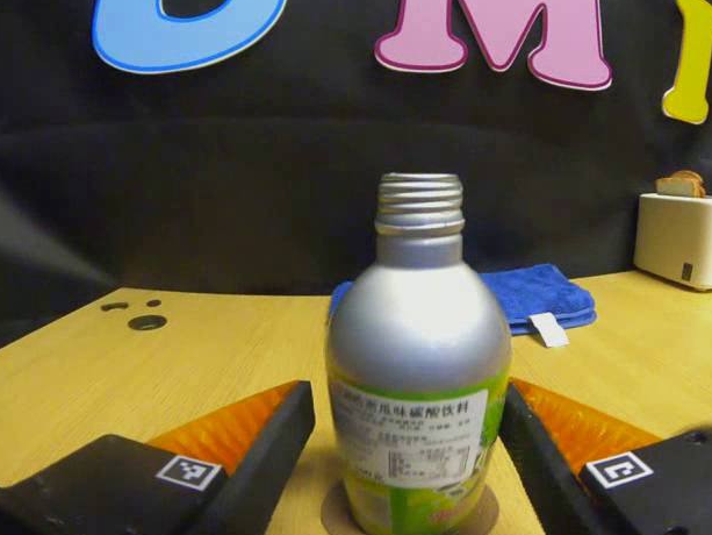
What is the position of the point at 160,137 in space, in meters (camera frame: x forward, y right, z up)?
(0.384, -0.245, 0.166)

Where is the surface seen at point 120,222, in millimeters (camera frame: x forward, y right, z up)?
(419, -315, 52)

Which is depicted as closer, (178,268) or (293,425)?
(293,425)

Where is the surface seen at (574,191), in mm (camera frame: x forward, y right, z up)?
(414, 284, 105)

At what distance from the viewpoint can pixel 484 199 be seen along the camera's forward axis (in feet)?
1.36

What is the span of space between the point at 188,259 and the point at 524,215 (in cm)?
42.6

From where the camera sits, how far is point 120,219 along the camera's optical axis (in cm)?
41.7

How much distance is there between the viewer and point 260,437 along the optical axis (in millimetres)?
107

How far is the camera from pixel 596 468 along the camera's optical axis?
6.7cm

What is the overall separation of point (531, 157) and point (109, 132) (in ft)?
1.80

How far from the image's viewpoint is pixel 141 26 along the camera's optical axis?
31.4cm

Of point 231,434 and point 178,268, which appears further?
point 178,268

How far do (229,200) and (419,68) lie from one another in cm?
27.9

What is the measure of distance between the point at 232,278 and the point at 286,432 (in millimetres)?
352

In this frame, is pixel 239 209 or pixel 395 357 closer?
pixel 395 357

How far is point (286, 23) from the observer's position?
1.099ft

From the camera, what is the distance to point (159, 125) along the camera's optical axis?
1.243 ft

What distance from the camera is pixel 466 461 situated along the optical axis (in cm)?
10.5

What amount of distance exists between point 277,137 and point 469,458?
392mm

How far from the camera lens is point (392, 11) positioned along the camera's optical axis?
33.2 cm
